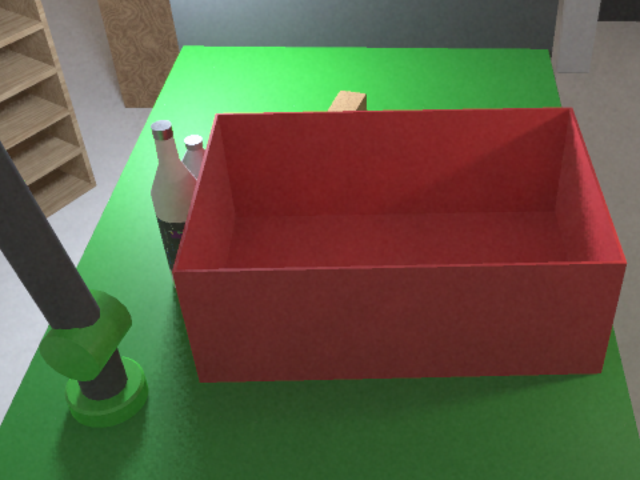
The spot at (63, 92) sits deeper in the scene than the spot at (248, 231), by 1.0 m.
The camera sees the spot at (58, 306) at a depth of 1.1 m.
Measured in 3D, the distance from the spot at (458, 180) to the spot at (248, 231) is 0.4 m.
The spot at (458, 180) has a depth from the camera of 1.5 m.
The spot at (359, 194) is at a depth of 1.5 m.
Comparing the spot at (39, 255) and the spot at (483, 190), the smaller distance from the camera belongs to the spot at (39, 255).
The distance of the spot at (39, 255) from the spot at (483, 190) is about 0.8 m.
The straight-line distance between the spot at (58, 306) and the spot at (359, 194) is 0.6 m.
